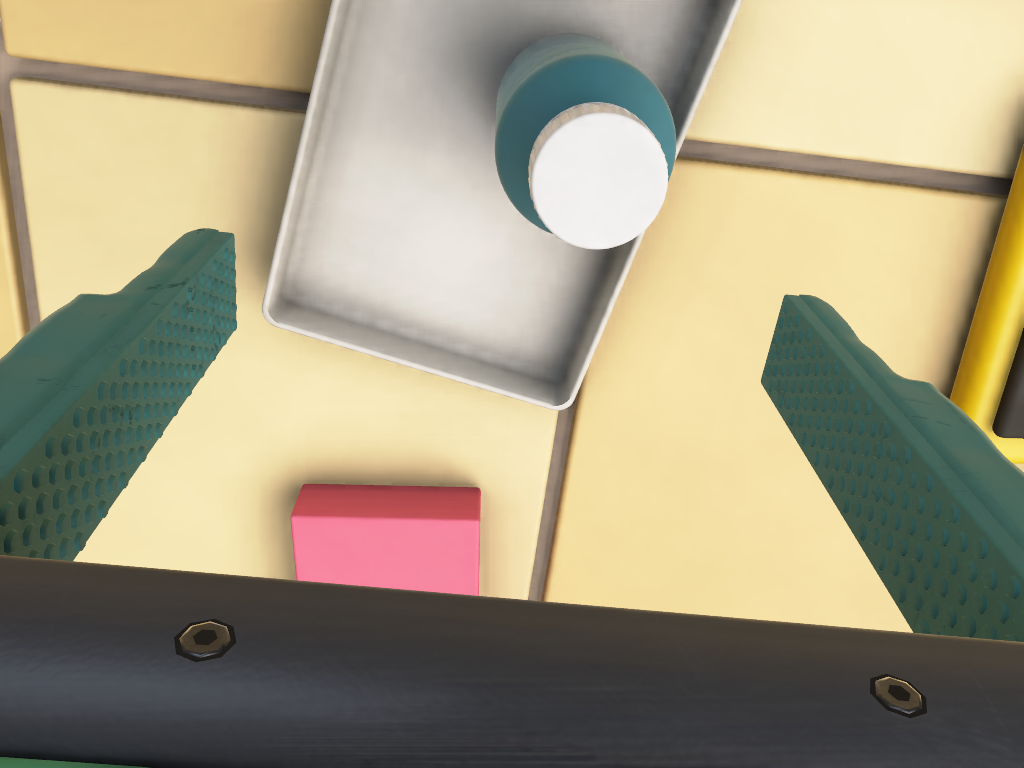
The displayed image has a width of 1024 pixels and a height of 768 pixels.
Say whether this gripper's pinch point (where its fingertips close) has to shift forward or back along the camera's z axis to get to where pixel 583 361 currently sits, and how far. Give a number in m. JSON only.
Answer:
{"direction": "forward", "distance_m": 0.168}

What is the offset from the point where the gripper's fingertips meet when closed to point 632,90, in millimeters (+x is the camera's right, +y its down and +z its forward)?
(37, -70, 50)

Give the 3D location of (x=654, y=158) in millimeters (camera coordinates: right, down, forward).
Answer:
(38, -61, 234)

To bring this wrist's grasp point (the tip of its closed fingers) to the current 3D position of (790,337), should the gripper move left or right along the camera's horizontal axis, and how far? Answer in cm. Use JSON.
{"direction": "right", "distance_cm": 6.4}

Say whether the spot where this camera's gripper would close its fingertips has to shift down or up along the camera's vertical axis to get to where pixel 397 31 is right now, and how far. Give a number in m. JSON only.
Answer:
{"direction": "up", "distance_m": 0.120}

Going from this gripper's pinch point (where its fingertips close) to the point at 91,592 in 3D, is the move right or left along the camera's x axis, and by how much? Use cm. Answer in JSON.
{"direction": "left", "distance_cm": 3.5}

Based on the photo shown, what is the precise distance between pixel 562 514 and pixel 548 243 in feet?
0.48

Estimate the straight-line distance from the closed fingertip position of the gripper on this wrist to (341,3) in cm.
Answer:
17.3

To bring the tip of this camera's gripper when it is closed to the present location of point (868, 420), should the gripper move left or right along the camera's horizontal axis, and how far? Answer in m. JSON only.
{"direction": "right", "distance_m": 0.066}

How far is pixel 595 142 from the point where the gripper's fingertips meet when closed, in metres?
0.06

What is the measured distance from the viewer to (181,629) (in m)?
0.07

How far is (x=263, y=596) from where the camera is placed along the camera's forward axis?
0.249 feet

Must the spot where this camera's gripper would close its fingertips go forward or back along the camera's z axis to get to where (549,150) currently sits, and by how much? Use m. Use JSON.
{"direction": "forward", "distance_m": 0.025}

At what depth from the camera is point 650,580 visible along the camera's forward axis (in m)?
0.47

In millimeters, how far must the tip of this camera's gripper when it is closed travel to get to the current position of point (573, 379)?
179

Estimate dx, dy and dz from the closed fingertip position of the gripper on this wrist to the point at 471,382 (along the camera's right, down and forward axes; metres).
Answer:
(-0.017, 0.017, 0.171)

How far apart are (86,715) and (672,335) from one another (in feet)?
1.18

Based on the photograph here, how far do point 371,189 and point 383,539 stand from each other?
0.16 meters

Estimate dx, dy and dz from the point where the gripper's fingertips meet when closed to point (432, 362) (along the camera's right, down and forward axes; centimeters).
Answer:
(-3.4, 0.8, 17.3)

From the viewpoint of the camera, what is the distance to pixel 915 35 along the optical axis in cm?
34.6
